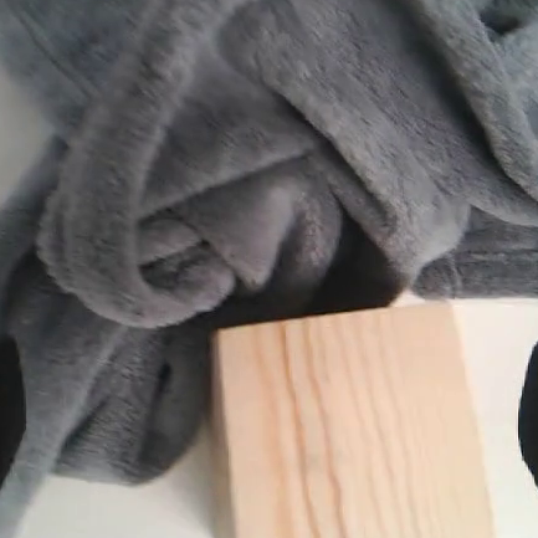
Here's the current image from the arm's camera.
1. how far r the fingers from the grey towel at [240, 157]
Use m. Use a full sentence.
From the fingertips, the distance to the grey towel at [240, 157] comes to 0.088 m.
2. how far r the fingers from the wooden cube at [346, 441]
Use m. Use a full sentence.
From the fingertips, the distance to the wooden cube at [346, 441] comes to 0.070 m.
